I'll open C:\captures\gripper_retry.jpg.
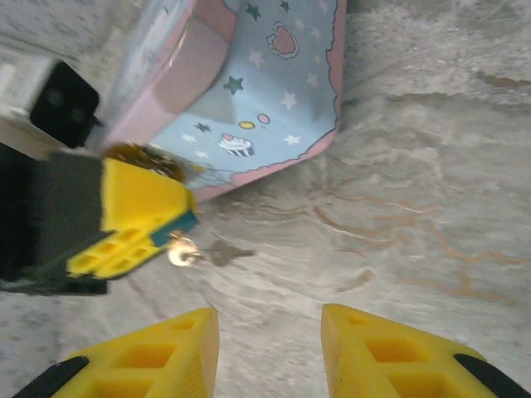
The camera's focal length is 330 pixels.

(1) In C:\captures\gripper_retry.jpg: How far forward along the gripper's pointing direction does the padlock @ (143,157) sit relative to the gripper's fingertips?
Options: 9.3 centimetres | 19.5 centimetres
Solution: 9.3 centimetres
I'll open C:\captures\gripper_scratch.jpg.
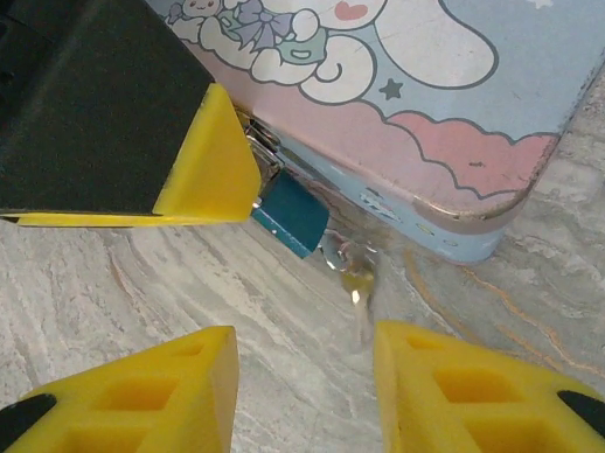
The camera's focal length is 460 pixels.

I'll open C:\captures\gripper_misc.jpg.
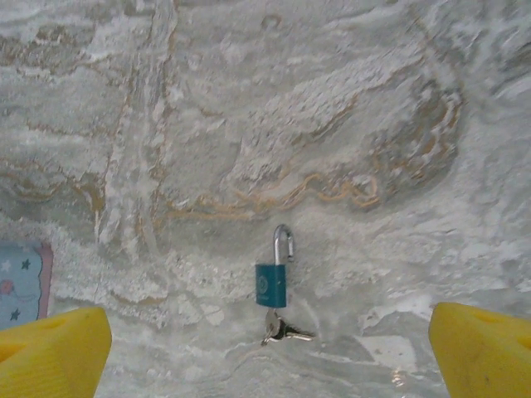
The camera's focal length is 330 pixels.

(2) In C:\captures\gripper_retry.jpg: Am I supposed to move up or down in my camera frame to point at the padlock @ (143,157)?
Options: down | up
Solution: up
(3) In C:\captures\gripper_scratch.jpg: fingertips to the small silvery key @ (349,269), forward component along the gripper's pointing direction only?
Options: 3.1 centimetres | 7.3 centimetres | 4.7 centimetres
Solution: 7.3 centimetres
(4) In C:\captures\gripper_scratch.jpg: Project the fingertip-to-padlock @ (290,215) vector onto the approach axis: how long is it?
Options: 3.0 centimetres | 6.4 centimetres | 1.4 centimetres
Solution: 6.4 centimetres
